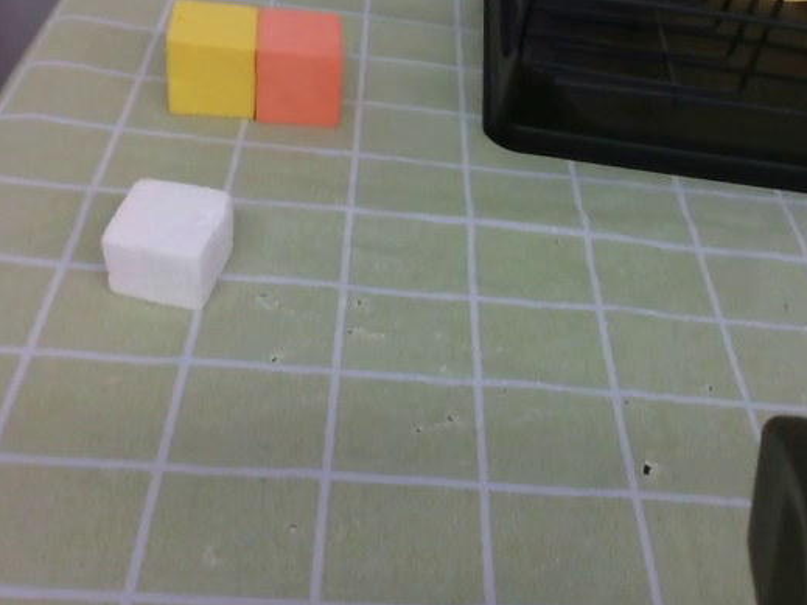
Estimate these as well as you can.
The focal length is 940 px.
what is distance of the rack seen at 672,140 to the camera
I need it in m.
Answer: approximately 0.425 m
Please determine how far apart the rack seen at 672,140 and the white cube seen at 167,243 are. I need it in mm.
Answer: approximately 227 mm
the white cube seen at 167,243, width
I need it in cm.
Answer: approximately 4.3 cm
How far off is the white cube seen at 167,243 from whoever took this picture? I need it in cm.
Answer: approximately 31.8 cm
